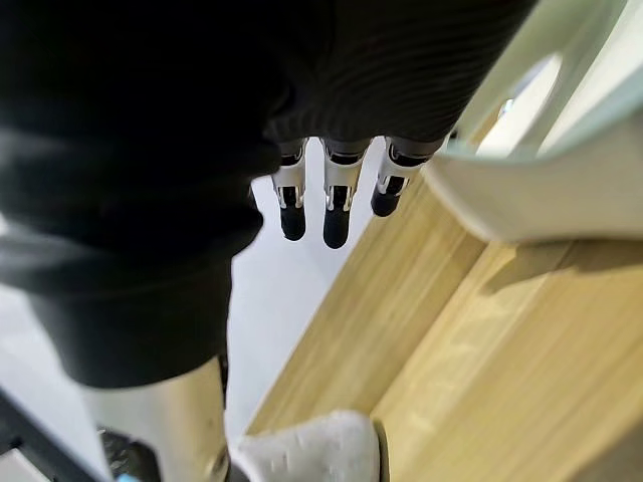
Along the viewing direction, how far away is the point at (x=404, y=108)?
I'd estimate 7.0cm.

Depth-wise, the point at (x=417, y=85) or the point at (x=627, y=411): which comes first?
the point at (x=417, y=85)

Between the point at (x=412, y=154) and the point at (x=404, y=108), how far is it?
I get 4.6cm.

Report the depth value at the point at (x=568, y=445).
The depth is 11.4cm.

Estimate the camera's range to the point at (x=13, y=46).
Looks like 3.3cm.

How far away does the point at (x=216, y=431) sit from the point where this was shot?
Depth: 7.3cm.

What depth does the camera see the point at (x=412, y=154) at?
Roughly 11.3cm.

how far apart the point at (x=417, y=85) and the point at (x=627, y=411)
~12.7cm

